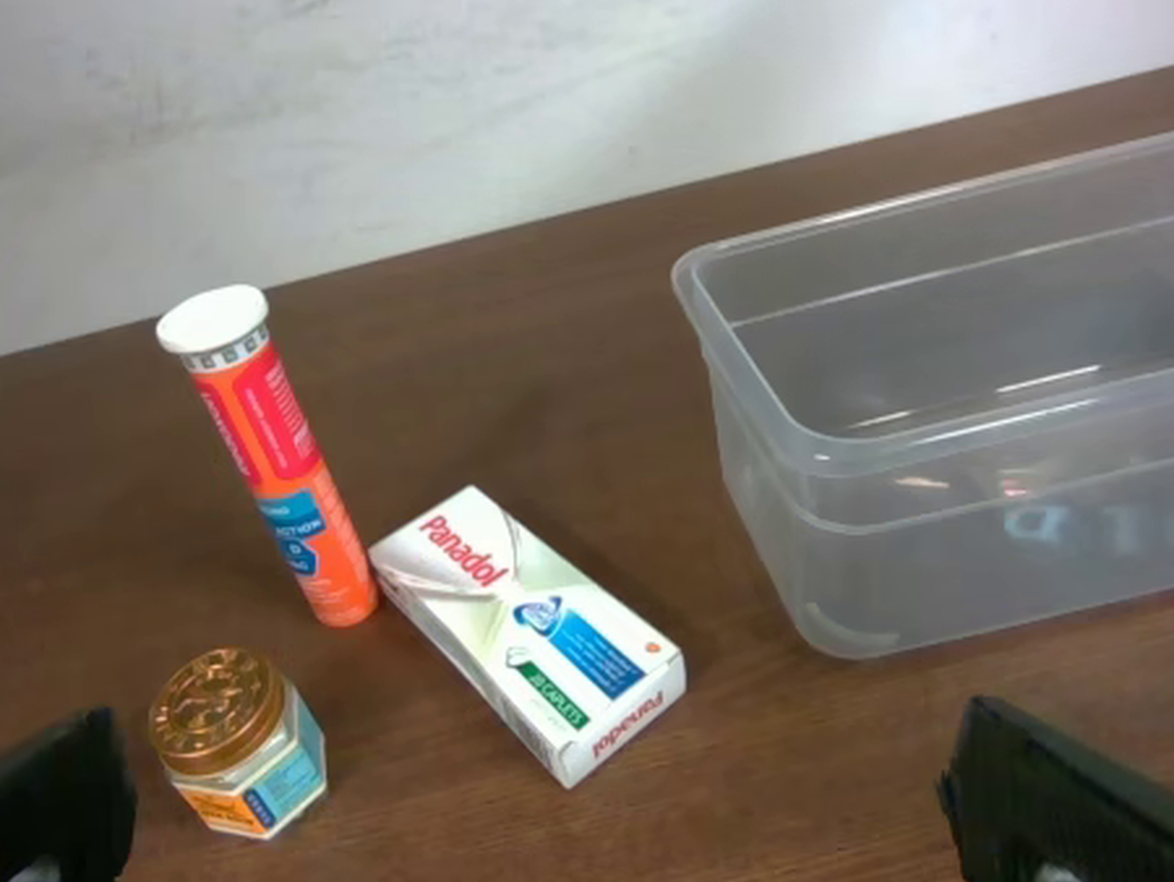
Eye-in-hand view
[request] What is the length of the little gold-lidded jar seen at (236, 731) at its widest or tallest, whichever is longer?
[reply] It's about 2.3 inches long.
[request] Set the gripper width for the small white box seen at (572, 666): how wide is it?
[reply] 2.0 inches
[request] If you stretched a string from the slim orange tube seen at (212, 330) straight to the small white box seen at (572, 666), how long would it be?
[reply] That's roughly 6.0 inches.
